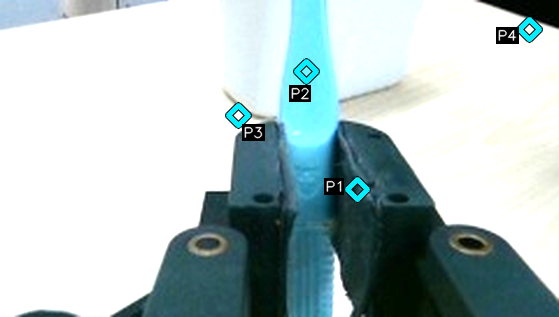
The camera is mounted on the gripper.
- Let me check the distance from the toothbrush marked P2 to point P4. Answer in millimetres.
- Around 537 mm.
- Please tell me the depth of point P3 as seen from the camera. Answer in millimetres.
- Around 347 mm.
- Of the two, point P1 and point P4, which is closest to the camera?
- Point P1.
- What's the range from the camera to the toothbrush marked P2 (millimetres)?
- Around 86 mm.
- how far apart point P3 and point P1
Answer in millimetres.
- Around 273 mm.
